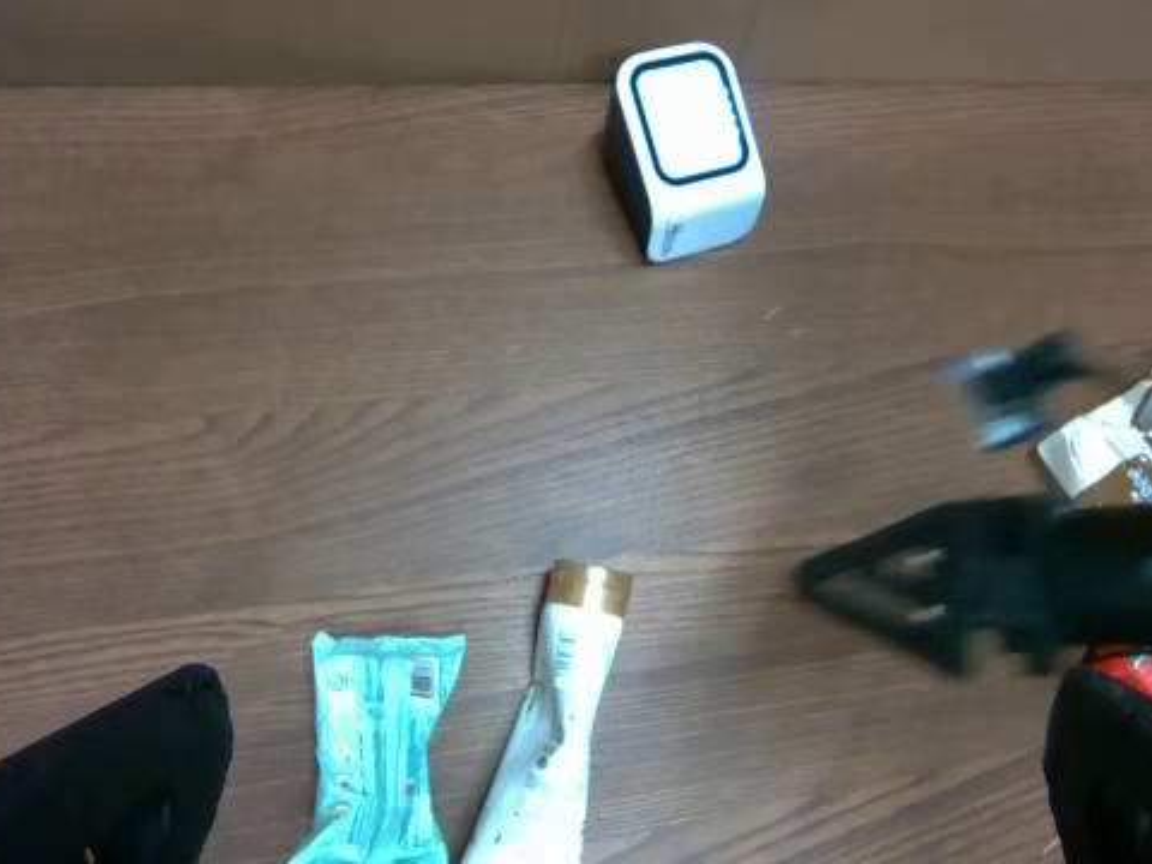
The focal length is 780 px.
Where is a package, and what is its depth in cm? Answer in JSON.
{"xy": [385, 680], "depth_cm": 43.9}
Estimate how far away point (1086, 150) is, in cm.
69.5
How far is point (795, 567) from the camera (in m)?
0.528
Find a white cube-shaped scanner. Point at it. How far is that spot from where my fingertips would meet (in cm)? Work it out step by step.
Where the fingertips would meet: at (617, 710), depth ≈ 9.5 cm
White cube-shaped scanner: at (682, 157), depth ≈ 52.9 cm
Ahead = object depth - fingertip depth = 52.9 - 9.5 = 43.4 cm
Right of the fingertips ≈ 4.0 cm
Down from the fingertips ≈ -22.2 cm
Distance = √(ahead² + right² + down²) = √(43.4² + 4.0² + (-22.2)²) = 48.9 cm
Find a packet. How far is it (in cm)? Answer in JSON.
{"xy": [1131, 454], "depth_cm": 57.8}
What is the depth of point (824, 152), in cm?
64.1
